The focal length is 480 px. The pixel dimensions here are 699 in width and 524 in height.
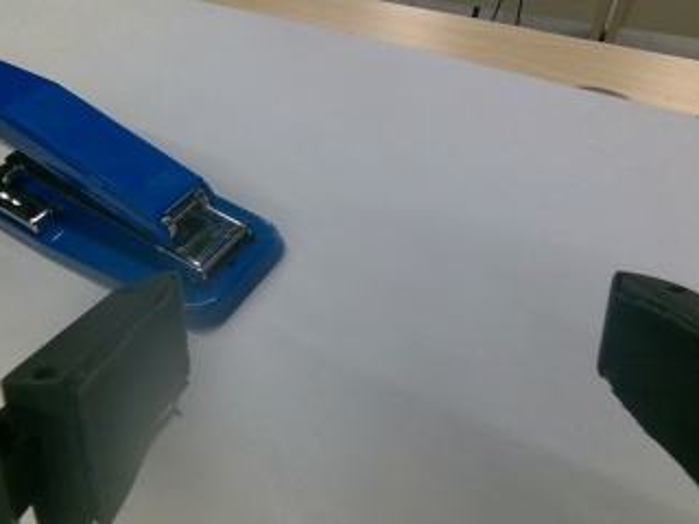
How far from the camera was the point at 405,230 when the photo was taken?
0.621 ft

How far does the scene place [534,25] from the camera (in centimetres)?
125.0

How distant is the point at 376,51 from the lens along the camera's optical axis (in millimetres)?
283

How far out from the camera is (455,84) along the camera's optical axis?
0.255 metres

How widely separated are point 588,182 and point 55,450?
8.07 inches

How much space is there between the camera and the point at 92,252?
178 millimetres

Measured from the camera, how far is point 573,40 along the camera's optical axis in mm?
320

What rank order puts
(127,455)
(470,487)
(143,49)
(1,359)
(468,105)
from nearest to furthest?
(127,455) → (470,487) → (1,359) → (468,105) → (143,49)

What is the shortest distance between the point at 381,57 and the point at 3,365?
0.238 metres

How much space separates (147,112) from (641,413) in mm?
260

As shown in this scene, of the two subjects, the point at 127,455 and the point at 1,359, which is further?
the point at 1,359

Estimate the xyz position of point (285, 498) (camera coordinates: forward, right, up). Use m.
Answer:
(0.128, -0.017, -0.064)

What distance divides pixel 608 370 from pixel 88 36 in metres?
0.371

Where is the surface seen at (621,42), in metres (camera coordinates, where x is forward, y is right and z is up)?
(1.181, 0.684, 0.552)

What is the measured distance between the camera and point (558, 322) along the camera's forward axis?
158mm

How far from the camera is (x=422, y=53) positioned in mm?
279

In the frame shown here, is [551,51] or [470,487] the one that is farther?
[551,51]

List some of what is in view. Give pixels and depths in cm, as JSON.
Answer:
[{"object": "stapler", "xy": [108, 184], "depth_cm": 15.5}]
